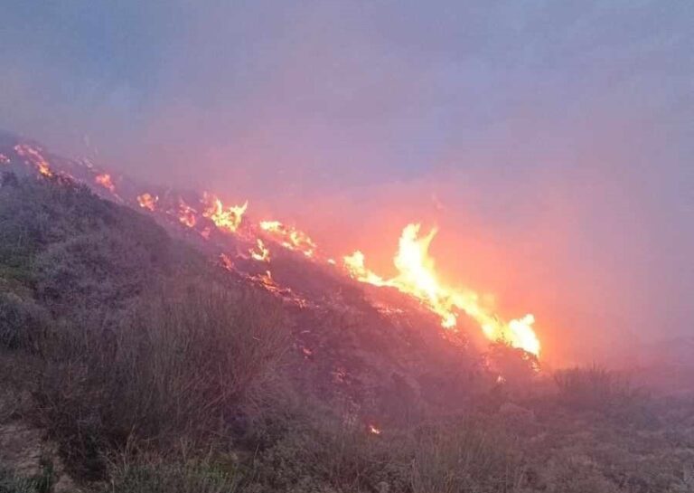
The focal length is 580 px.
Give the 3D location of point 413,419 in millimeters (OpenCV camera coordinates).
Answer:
(1441, 3744, 12555)

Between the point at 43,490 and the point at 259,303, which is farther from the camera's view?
the point at 259,303

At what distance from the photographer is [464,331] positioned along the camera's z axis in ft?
81.7

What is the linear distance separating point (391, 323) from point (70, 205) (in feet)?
34.2

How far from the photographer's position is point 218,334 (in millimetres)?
7410

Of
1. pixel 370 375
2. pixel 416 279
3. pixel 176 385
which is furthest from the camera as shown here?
pixel 416 279

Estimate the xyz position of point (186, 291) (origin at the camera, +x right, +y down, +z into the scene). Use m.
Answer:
(-2.44, 0.69, 8.79)

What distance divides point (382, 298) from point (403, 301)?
3.45 ft

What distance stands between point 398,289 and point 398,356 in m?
9.45

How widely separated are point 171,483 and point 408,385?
11466 millimetres

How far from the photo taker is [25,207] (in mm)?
14383

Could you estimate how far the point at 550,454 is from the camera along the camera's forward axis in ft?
34.9

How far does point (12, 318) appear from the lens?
824cm

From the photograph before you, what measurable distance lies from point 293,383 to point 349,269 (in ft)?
58.0

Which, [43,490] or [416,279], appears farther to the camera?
[416,279]

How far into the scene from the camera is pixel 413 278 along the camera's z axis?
98.7ft

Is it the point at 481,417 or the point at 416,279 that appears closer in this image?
the point at 481,417

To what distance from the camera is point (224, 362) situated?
7559mm

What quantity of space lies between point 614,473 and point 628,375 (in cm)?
1154

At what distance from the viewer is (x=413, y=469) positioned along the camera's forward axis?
6.46 m

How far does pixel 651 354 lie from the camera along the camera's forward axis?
3519cm

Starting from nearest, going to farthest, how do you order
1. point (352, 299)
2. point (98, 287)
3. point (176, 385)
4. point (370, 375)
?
point (176, 385)
point (98, 287)
point (370, 375)
point (352, 299)

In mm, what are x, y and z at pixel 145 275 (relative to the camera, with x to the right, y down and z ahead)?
(-4747, 683, 13664)
